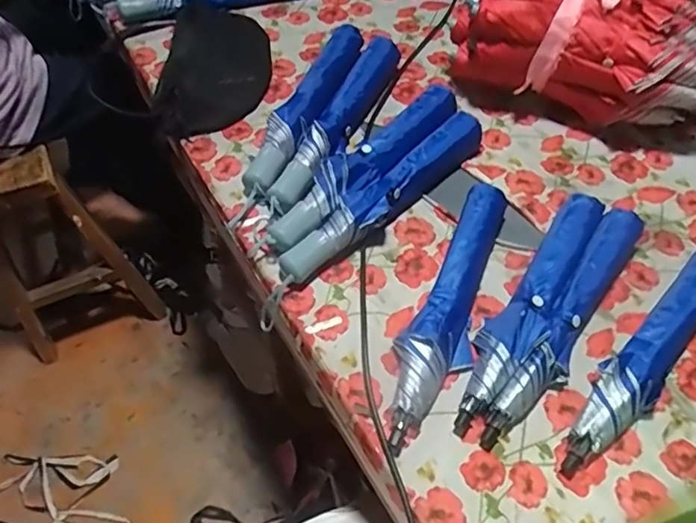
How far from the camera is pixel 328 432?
126.1 cm

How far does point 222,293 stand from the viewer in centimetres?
136.0

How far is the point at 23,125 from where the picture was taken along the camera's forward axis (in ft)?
3.385

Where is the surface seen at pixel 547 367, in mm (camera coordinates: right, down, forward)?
(200, 106, 563)

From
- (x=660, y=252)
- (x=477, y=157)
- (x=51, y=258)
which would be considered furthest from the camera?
(x=51, y=258)

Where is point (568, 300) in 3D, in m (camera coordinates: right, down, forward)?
(0.236, 0.042, 0.599)

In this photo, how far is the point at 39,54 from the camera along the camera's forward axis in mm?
1114

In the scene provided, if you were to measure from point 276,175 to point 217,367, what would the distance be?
76.1 centimetres

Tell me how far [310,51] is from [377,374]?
1.827 feet

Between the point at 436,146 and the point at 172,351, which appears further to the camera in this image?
the point at 172,351

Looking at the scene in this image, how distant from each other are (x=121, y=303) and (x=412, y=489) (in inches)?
44.03

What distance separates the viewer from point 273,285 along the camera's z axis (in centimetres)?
63.7

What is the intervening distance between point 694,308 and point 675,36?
0.344 meters

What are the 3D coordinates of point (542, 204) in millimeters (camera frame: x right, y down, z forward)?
(253, -74, 728)

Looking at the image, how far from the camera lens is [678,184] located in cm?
75.2

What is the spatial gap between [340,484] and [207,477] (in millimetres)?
294

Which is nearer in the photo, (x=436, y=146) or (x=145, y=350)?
(x=436, y=146)

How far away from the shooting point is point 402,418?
21.26 inches

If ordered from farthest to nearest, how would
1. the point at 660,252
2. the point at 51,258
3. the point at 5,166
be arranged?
the point at 51,258 > the point at 5,166 > the point at 660,252

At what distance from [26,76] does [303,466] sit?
3.106 ft

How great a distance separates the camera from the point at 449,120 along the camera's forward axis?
0.756m

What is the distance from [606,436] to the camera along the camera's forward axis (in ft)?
1.745

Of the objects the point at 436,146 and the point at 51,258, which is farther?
the point at 51,258
